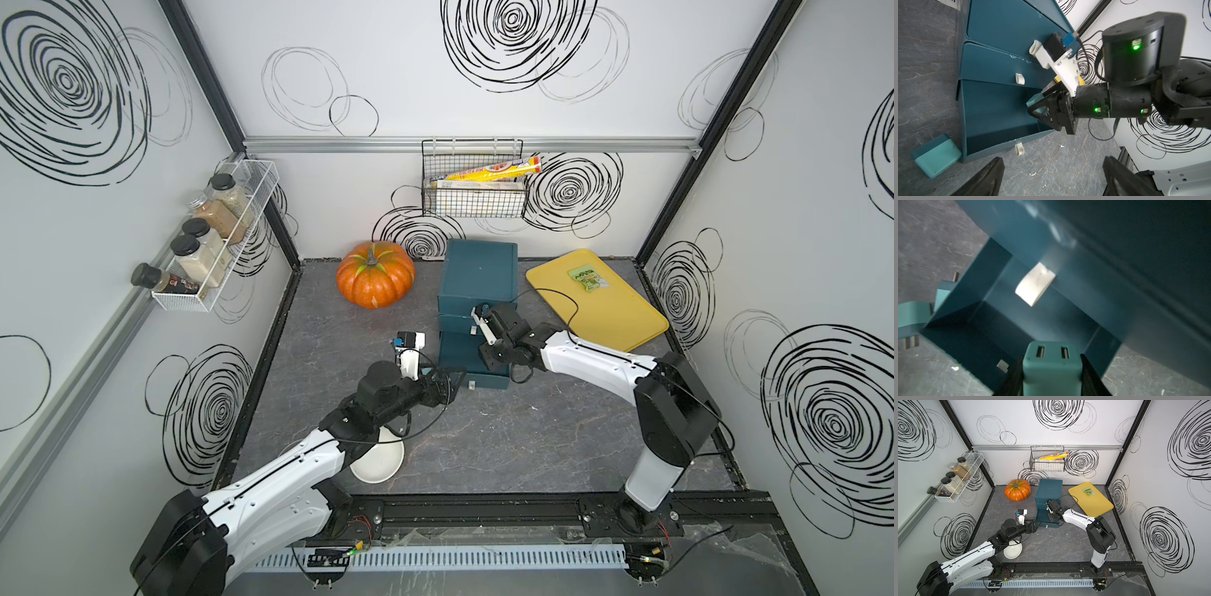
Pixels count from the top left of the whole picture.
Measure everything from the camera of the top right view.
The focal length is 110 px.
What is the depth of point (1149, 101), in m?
0.139
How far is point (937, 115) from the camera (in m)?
0.202
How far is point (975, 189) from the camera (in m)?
0.063
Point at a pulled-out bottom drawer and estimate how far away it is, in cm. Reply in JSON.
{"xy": [999, 118], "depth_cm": 26.9}
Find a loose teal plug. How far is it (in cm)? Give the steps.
Pixel: (936, 155)
Edge pixels: (927, 142), (946, 168)
Apparent size = sqrt((946 - 927)^2 + (168 - 142)^2) = 32 px
True size ≈ 4.6 cm
Depth = focal length * true size / apparent size = 110 * 4.6 / 32 = 15.8 cm
